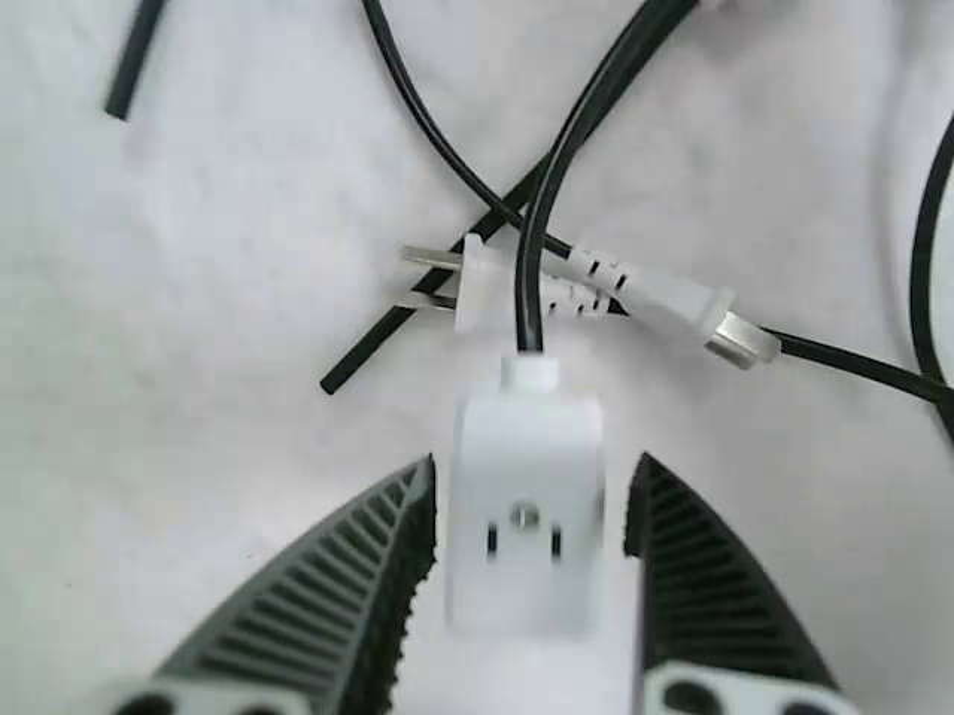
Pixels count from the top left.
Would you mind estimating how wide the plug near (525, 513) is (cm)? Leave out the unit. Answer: 2.8
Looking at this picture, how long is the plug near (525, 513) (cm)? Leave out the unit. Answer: 5.1
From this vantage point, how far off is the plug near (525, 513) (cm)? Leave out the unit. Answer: 12.3
